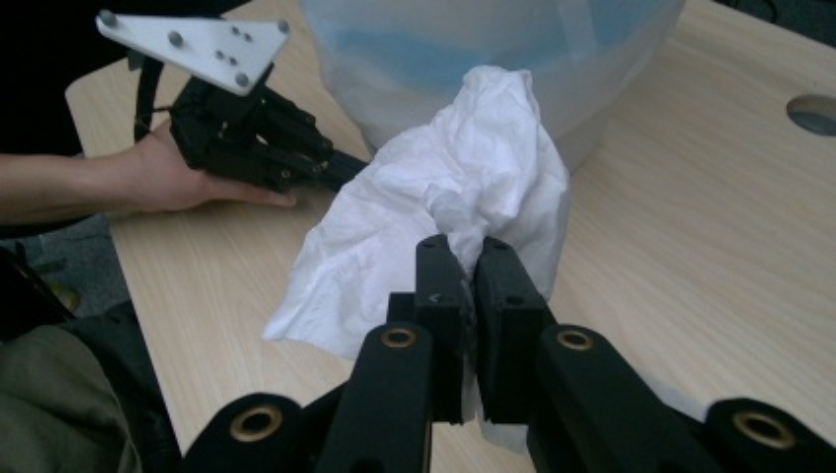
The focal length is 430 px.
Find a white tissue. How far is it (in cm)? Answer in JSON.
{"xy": [466, 180], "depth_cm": 12.3}
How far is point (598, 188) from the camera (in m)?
0.326
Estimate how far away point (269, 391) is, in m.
0.270
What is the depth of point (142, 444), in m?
0.341
